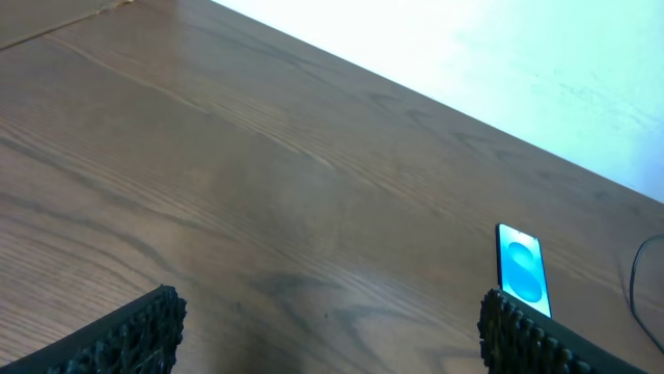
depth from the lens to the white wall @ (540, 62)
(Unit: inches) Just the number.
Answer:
26.3
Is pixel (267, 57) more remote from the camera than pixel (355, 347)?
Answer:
yes
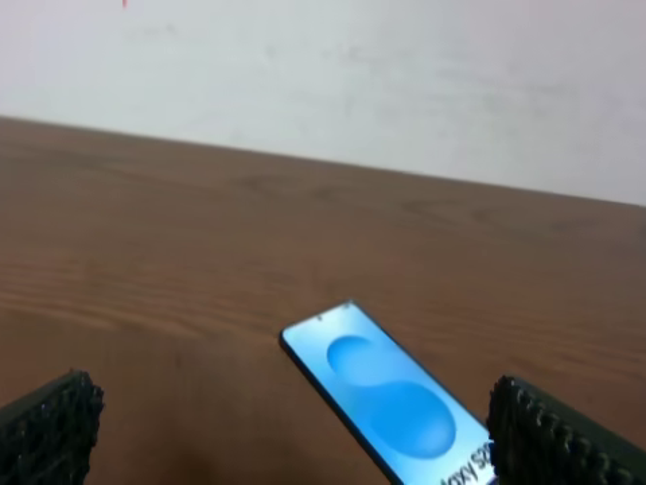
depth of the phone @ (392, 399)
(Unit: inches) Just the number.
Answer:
11.3
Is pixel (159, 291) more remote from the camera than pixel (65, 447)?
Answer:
yes
